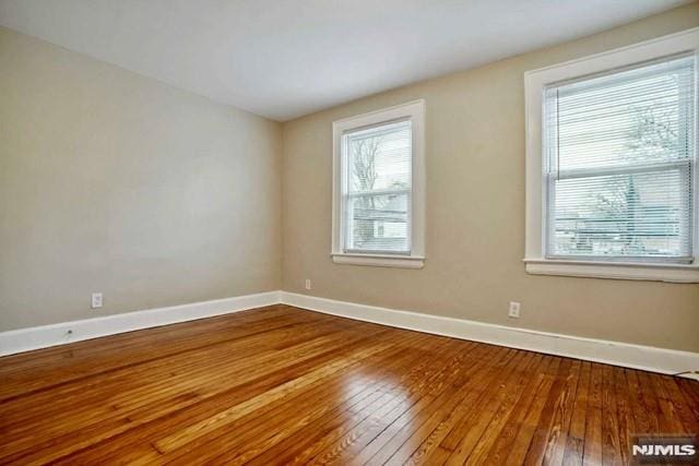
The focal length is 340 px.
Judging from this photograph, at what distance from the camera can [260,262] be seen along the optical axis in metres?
4.57

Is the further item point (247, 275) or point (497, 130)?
point (247, 275)

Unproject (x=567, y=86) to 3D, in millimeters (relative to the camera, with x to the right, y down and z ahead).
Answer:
(1746, -1173, 2746)

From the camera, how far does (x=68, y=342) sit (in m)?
2.91

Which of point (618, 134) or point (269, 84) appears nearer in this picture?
point (618, 134)

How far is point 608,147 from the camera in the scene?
2.58m

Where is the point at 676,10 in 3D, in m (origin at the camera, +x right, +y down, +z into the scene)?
(2.25, -1.53, 2.35)

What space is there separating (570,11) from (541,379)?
2.52m

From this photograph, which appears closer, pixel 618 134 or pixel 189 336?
pixel 618 134

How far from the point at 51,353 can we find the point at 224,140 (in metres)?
2.65

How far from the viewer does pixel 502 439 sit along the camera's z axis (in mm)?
1578

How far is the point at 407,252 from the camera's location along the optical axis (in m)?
3.61

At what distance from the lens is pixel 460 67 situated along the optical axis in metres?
3.19

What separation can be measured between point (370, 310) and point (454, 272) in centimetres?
108

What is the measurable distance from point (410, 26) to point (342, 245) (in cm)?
240

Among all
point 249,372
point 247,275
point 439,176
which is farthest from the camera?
point 247,275

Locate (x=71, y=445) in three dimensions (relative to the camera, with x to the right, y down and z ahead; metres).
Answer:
(-1.21, 0.93, 1.49)

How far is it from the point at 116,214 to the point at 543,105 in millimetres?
3917

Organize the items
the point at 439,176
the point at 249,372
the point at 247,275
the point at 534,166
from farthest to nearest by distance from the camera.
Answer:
the point at 247,275 → the point at 439,176 → the point at 534,166 → the point at 249,372

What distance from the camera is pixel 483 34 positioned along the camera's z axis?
2676 millimetres

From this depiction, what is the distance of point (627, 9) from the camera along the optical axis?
92.6 inches

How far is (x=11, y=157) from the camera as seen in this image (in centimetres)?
266

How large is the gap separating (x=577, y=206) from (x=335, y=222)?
2.49m
